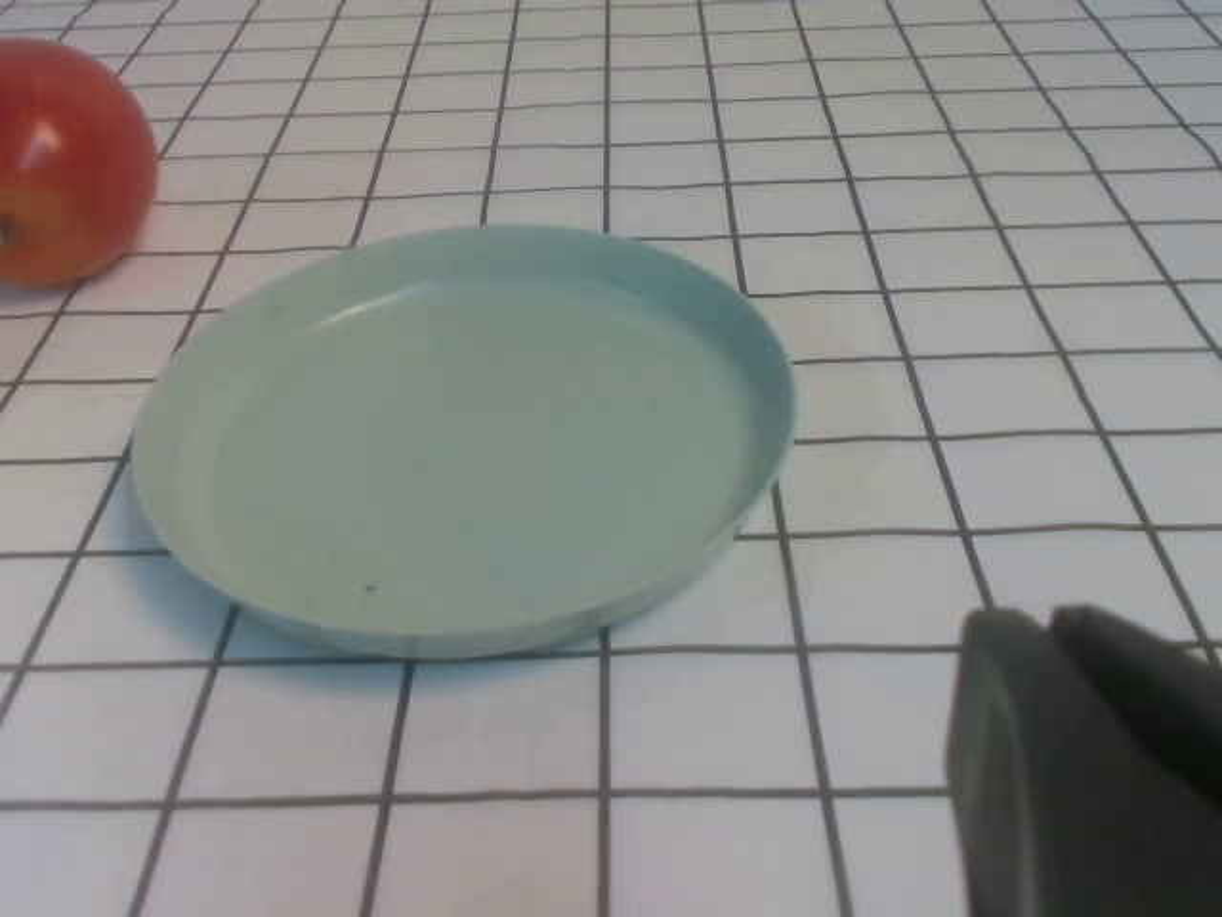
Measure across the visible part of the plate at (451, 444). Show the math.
True span ≈ 18.7 cm
Opposite edges: (134, 470), (792, 415)
Span in pixels = √((792 - 134)² + (470 - 415)²) = 660 px
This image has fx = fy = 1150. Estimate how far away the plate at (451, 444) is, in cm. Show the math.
Distance from the camera = focal length × true span / span in pixels = 1150 × 18.7 / 660 = 32.6 cm
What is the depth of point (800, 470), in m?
0.342
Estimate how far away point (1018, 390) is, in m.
0.367
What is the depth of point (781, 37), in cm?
61.4
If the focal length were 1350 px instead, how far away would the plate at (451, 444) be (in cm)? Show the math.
Distance from the camera = focal length × true span / span in pixels = 1350 × 18.7 / 660 = 38.2 cm
